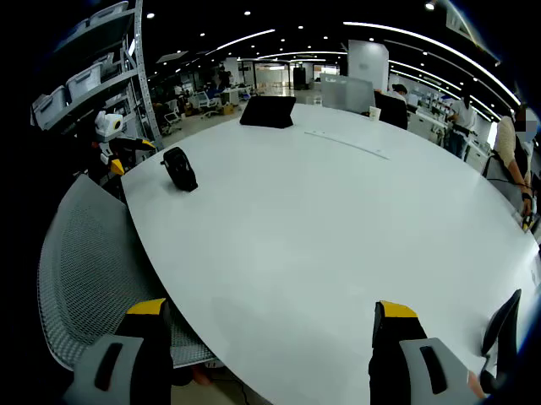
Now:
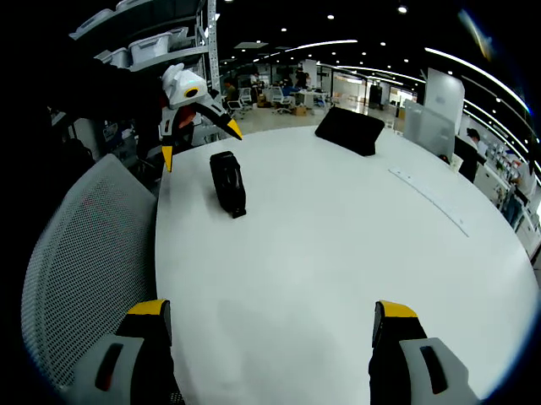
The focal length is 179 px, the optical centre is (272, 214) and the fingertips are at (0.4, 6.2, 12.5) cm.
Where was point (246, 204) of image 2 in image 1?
[197, 181]
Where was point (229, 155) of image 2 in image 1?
[176, 149]
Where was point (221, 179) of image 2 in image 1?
[174, 165]
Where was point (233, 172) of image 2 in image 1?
[182, 158]
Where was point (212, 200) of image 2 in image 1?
[170, 188]
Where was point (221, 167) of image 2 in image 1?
[171, 157]
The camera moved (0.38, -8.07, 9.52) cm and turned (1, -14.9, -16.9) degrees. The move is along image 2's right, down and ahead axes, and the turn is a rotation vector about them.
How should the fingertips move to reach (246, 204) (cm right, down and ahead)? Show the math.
Match in image 1: (197, 181)
Lens distortion: too large to triangulate
Estimated depth ≈ 30.2 cm
Right of the camera = (x - centre x) · depth / focal length = (246 - 272) · 30.2 / 179 = -4.4 cm
Down from the camera = (y - centre y) · depth / focal length = (204 - 214) · 30.2 / 179 = -1.7 cm
From the fingertips = (right, down, depth) - fingertips = (-4.4, -1.7, 30.2) - (0.4, 6.2, 12.5) = (-4.8, -7.9, 17.7) cm
Would closing now pinch that exact spot? no
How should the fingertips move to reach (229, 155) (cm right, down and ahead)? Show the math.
Match in image 1: (176, 149)
Lens distortion: too large to triangulate
Estimated depth ≈ 28.8 cm
Right of the camera ≈ -7.3 cm
Down from the camera ≈ -10.0 cm
From the fingertips = (right, down, depth) - fingertips = (-7.3, -10.0, 28.8) - (0.4, 6.2, 12.5) = (-7.7, -16.2, 16.3) cm
Would closing now pinch that exact spot? no
